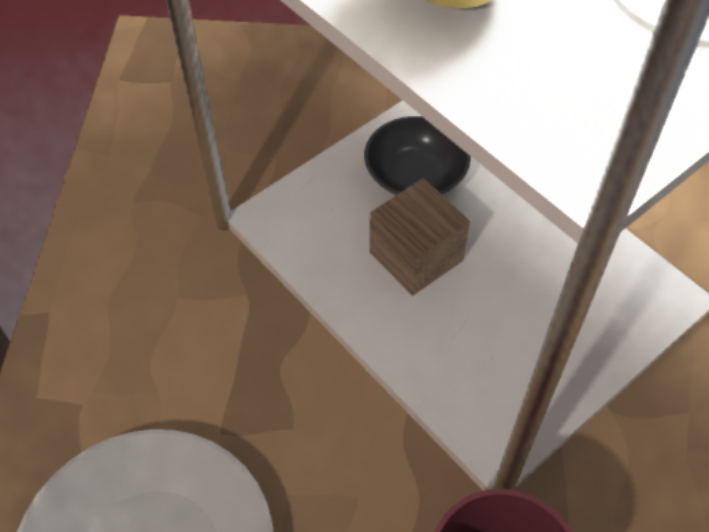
Q: Can you measure the point at <549, 142> to the block @ <418, 235> (centimeters)?
A: 27.5
Q: Give the depth of the bowl @ <414, 156> relative to the camera. Give it in centimeters.
A: 74.6
Q: What is the depth value of the point at <478, 397> (centimeters)?
A: 62.9
Q: Is the point at <440, 48> at a shallower depth than the point at <125, 499>? Yes or no?
A: Yes.
Q: What distance separates the point at <241, 434> from the camera (centimeters)?
A: 62.6
